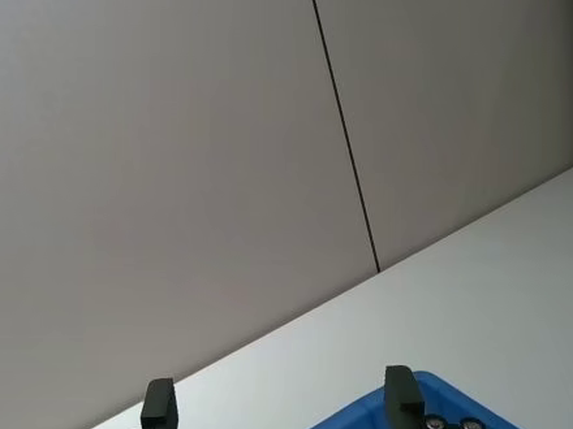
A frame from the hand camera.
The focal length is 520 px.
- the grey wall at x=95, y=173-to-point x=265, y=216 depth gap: 0.097 metres
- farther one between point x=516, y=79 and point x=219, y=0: point x=516, y=79
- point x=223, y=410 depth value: 0.476 metres
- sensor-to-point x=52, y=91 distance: 0.442 metres
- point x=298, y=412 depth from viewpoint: 0.451 metres
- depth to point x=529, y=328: 0.484 metres
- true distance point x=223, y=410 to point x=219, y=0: 0.399 metres
